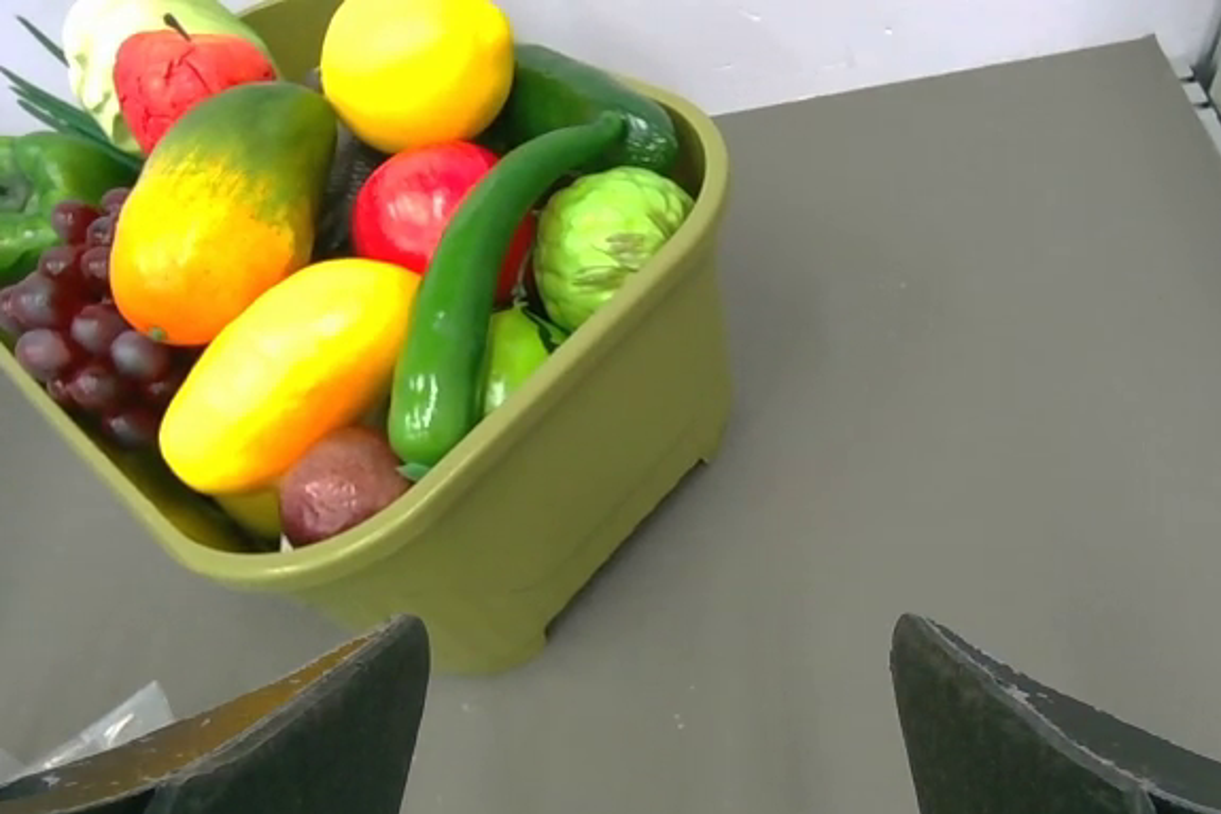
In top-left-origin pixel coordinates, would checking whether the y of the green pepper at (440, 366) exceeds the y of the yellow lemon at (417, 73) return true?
yes
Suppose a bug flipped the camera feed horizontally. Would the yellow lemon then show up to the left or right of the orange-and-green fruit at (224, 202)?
left
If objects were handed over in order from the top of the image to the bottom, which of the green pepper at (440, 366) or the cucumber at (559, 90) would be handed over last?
the green pepper
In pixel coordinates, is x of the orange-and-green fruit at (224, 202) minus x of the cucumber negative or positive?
negative
